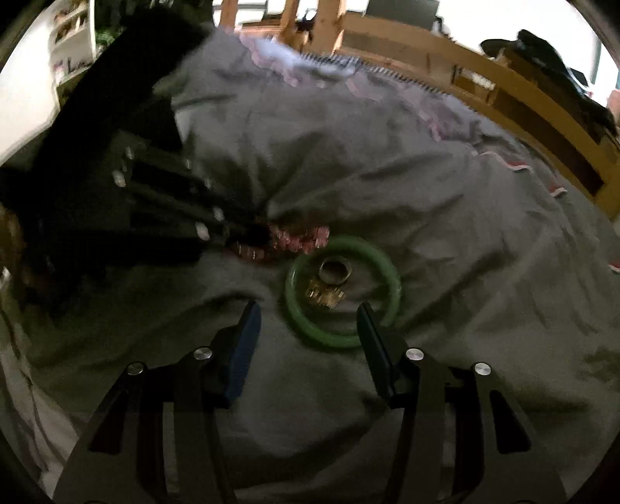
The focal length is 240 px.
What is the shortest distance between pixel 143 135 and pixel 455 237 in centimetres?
28.3

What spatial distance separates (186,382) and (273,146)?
166 mm

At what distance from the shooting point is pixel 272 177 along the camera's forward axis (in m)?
0.16

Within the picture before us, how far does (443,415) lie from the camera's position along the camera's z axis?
0.156ft

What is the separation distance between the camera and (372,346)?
9.1cm

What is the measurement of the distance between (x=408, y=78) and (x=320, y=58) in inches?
11.37

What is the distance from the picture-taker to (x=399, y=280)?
0.482 ft

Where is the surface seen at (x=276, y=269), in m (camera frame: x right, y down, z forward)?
(-0.022, 0.012, 0.153)

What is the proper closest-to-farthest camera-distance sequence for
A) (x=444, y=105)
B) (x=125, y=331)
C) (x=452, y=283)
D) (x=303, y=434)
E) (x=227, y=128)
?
(x=303, y=434) → (x=125, y=331) → (x=452, y=283) → (x=227, y=128) → (x=444, y=105)

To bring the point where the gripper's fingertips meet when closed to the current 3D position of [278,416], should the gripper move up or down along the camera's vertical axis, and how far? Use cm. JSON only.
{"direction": "down", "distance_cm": 3.9}

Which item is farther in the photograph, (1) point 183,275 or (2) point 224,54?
(2) point 224,54

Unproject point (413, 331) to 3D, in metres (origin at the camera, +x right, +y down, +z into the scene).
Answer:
(0.061, 0.048, 0.127)

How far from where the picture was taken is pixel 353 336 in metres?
0.13

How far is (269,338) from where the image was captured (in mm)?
124

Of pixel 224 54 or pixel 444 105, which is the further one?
pixel 444 105

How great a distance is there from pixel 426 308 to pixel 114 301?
19.9 cm

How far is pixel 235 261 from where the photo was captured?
0.15 meters

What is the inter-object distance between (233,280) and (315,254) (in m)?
0.06

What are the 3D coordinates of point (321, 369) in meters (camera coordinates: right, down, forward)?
(0.006, 0.062, 0.114)

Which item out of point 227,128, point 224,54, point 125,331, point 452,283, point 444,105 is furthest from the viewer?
point 444,105

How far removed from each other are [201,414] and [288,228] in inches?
5.12

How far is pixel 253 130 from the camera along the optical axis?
7.61 inches

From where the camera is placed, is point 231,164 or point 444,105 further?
point 444,105

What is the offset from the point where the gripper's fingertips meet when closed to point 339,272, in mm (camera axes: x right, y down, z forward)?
(18, -23, 22)

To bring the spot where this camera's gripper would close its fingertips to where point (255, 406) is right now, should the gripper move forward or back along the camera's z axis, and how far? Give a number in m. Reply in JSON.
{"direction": "back", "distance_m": 0.038}

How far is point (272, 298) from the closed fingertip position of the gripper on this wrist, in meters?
0.03

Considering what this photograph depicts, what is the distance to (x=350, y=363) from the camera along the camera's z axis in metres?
0.12
